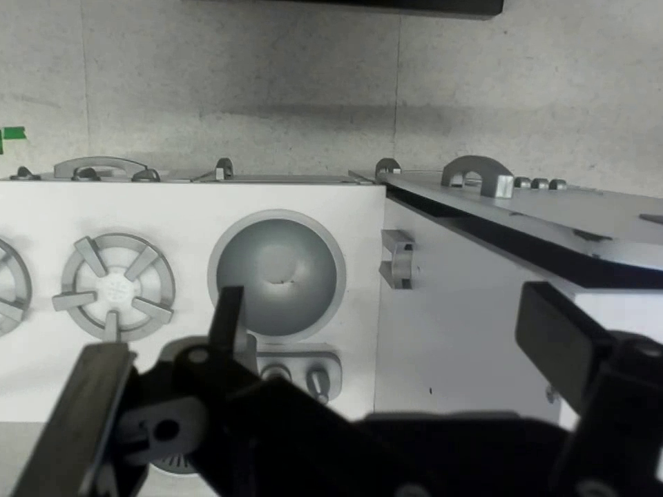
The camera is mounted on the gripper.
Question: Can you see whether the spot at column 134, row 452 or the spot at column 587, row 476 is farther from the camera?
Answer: The spot at column 134, row 452

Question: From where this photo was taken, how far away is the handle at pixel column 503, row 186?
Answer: Approximately 15.1 inches

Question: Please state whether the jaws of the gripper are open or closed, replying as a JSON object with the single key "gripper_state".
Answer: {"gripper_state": "open"}

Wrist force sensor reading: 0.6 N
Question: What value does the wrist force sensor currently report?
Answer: The wrist force sensor reports 0.6 N.

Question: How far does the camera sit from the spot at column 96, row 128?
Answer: Approximately 39.1 inches

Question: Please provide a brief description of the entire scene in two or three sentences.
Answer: The photo looks down on what appears to be a toy kitchen with a white countertop, grey stove burners, and a round grey sink. To the right are further white panels with grey handles, and a pale floor is visible beyond the unit. Dark parts of a gripper occupy the lower part of the view.

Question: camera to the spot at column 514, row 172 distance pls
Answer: Approximately 42.8 inches

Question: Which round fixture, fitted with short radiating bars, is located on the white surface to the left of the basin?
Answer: A grey stove burner

